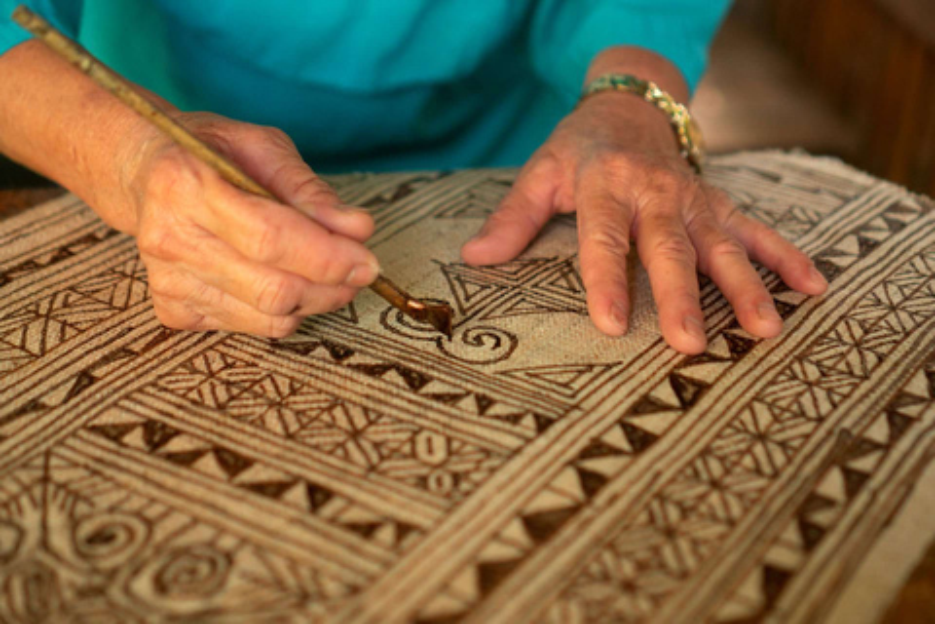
camera distance: point (90,484) less than the gold bracelet? True or false?
True.
How far away from the viewer does point (96,287) sit (m)? Round it.
Roughly 0.60 m.
Under 1.3 m from the camera, point (505,338)? True or false?
True.
Tell me the distance from the viewpoint to point (653,221). Report lengths in m. Round it.
Roughly 0.61 m.
How much is the distance from the gold bracelet at (661,104) to point (90,484) (m)? Round it.
Roughly 0.36 m.
